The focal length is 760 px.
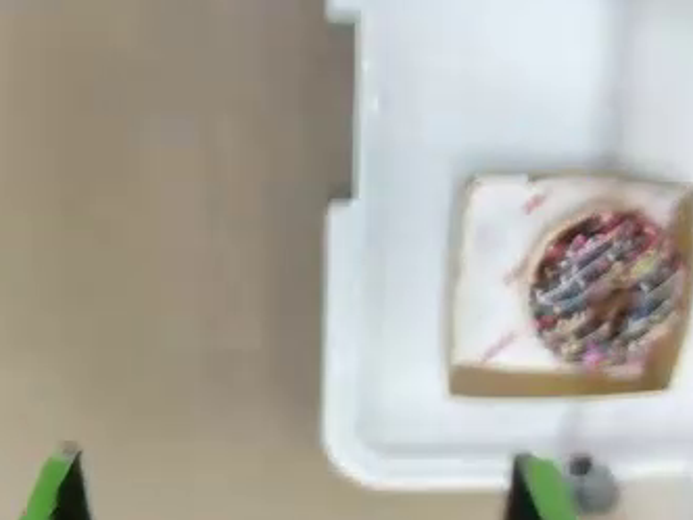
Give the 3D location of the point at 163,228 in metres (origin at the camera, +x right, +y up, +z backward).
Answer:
(-0.102, 0.018, -0.417)

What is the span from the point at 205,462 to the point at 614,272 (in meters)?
0.28

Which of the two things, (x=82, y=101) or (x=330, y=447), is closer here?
(x=82, y=101)

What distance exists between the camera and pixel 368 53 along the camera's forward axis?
37.2 cm

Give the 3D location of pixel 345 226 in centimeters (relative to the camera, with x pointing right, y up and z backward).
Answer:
(0.0, 1.7, -39.4)

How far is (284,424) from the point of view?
1.525ft

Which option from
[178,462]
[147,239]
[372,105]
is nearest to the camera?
[372,105]

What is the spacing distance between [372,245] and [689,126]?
198mm

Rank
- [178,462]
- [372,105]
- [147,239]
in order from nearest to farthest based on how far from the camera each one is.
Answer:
[372,105] < [147,239] < [178,462]

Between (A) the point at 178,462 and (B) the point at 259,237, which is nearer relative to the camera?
(B) the point at 259,237

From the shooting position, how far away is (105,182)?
406mm

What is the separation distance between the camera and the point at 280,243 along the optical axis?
42.3 centimetres

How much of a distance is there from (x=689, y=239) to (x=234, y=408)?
0.29m

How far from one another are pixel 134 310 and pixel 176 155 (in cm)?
9.7

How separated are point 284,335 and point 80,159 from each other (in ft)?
0.51

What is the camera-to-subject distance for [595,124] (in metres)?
0.40

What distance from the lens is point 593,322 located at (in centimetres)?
40.4

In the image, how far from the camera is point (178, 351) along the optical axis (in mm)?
444

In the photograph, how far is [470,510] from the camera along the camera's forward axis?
1.622 ft

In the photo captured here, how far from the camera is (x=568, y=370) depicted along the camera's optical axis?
0.43 m

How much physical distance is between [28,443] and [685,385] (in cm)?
43.6

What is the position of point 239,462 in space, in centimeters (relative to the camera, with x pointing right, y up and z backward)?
(-6.8, -13.1, -47.4)

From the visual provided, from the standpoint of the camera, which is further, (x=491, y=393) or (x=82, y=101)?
(x=491, y=393)
